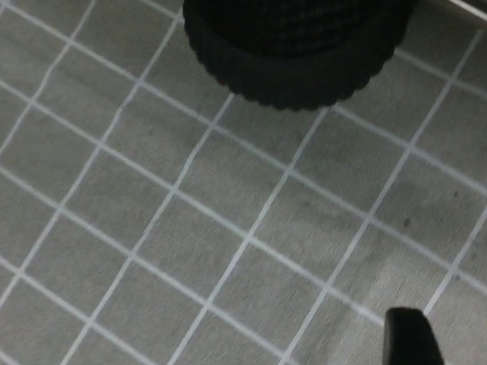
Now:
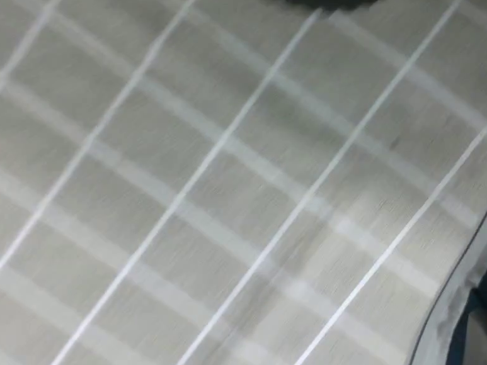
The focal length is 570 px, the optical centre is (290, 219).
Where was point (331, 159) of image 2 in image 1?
[349, 242]
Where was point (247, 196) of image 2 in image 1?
[276, 286]
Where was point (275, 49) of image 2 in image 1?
[287, 151]
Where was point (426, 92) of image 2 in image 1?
[432, 169]
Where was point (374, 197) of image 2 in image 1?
[396, 274]
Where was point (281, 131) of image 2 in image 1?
[301, 223]
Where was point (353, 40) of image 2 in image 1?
[355, 133]
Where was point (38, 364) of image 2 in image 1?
out of view
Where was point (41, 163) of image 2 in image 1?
[94, 278]
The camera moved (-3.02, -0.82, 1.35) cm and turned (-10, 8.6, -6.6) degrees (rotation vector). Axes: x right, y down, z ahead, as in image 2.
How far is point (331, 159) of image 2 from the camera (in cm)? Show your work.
Same point in image 1: (349, 242)
Lens distortion: small
Corrected for the turn = (349, 242) rotated by (10, -8.6, 6.6) degrees = (266, 144)
Disparity in x = 266 - 331 = -65 px
Pixels from centre = 266 - 290 = -24 px
Depth = (focal length * move right - pixels from centre * move ahead) / disparity = (570 * (-3.02) - (-24) * 1.35) / (-65) = (-1721.4 - (-32.4)) / (-65) = -1689 / (-65) = 26.0 cm
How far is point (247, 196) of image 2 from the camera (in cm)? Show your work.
Same point in image 1: (276, 286)
Lens distortion: small
Corrected for the turn = (276, 286) rotated by (10, -8.6, 6.6) degrees = (188, 179)
Disparity in x = 188 - 247 = -59 px
Pixels from centre = 188 - 290 = -102 px
Depth = (focal length * move right - pixels from centre * move ahead) / disparity = (570 * (-3.02) - (-102) * 1.35) / (-59) = (-1721.4 - (-137.7)) / (-59) = -1583.7 / (-59) = 26.8 cm
